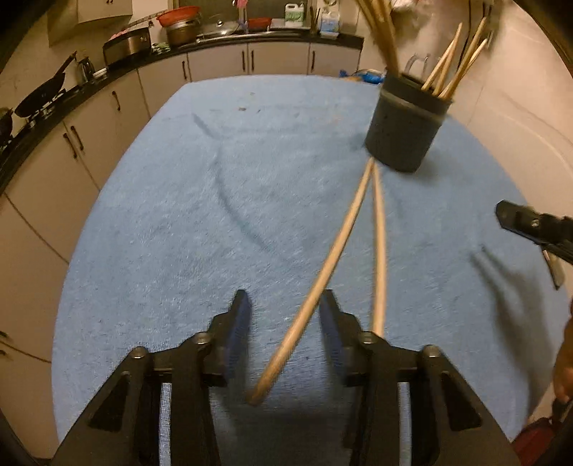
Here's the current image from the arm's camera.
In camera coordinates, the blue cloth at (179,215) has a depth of 16.4 centimetres.
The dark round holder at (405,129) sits 17.2 centimetres from the camera.
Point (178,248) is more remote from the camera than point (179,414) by 10.5 centimetres.
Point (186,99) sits 32.3 centimetres from the camera.
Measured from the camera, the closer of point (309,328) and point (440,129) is point (309,328).
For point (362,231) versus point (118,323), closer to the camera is point (118,323).
